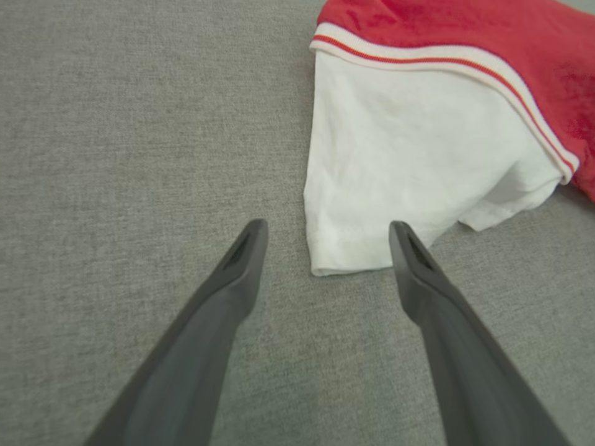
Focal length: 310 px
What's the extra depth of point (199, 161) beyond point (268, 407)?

1.2 inches

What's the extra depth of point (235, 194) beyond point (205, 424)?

2.8 inches

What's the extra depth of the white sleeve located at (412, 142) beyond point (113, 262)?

0.8 inches

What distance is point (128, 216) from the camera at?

4.8 inches

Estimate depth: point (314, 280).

5.0 inches

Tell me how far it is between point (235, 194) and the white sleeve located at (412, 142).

3.3 inches

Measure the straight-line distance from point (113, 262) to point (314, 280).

3.0 inches

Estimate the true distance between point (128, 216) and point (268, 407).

3.5 inches

